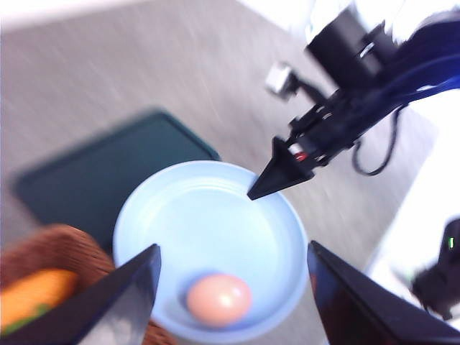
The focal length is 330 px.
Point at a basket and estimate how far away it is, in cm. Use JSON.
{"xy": [60, 246], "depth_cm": 35.5}
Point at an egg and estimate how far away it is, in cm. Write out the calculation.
Pixel: (219, 298)
Edges: (187, 300), (251, 300)
Apparent span = 251 − 187 = 64 px
Real span ≈ 6.3 cm
Distance = focal length × real span ÷ apparent span = 330 × 6.3 ÷ 64 = 32.5 cm
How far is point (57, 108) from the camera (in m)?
0.55
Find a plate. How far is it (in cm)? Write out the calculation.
Pixel: (192, 208)
Edges: (160, 172), (269, 329)
Apparent span = √((269 − 160)² + (329 − 172)²) = 191 px
Real span ≈ 20.0 cm
Distance = focal length × real span ÷ apparent span = 330 × 20.0 ÷ 191 = 34.6 cm
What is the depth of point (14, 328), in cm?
29.5
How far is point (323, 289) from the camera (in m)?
0.11
